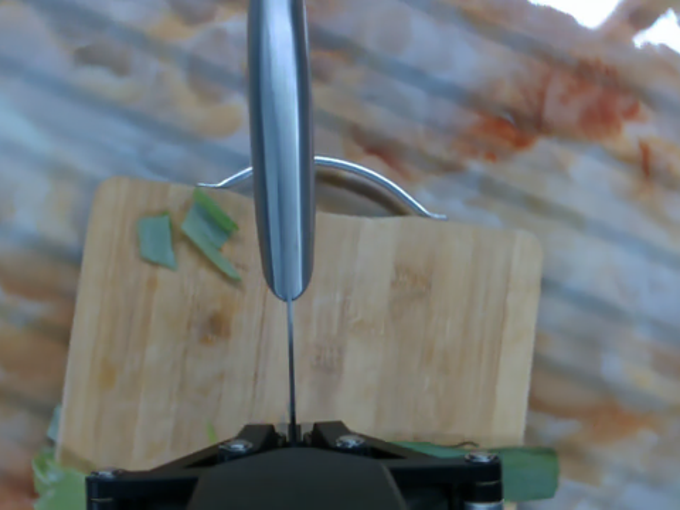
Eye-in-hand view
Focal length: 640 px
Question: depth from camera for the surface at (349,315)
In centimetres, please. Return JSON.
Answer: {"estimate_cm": 33.1}

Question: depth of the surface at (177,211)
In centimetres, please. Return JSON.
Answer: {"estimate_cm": 32.3}

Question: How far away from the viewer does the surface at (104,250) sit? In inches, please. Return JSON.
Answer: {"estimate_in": 12.6}

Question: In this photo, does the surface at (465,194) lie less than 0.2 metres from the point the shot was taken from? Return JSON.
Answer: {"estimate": false}

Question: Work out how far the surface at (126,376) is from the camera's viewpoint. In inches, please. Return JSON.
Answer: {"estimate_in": 12.5}

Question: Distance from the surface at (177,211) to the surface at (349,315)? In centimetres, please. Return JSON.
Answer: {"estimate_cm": 10.3}

